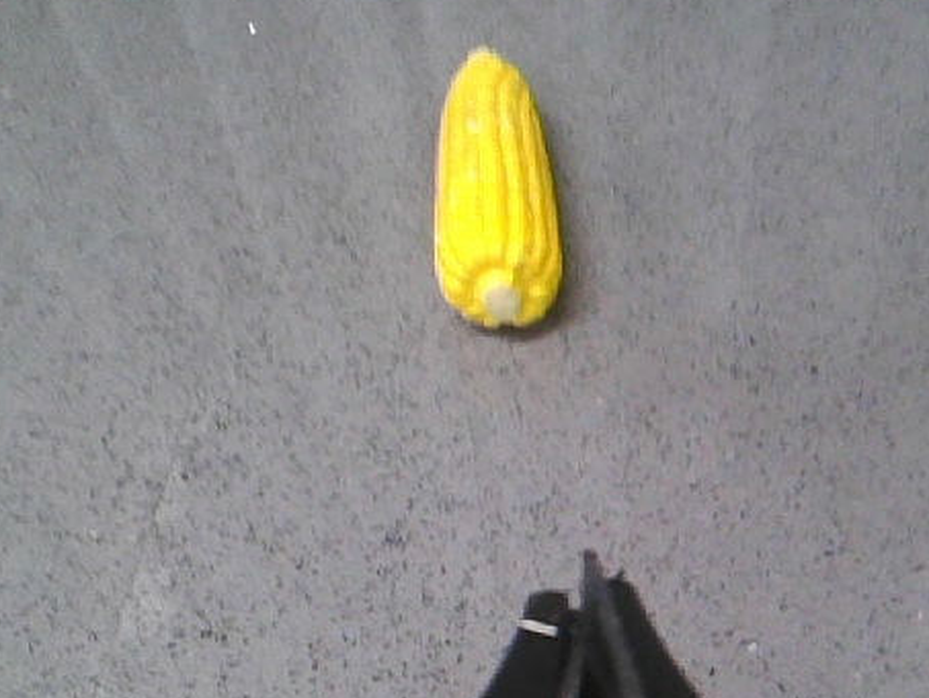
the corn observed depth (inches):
15
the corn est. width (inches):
2
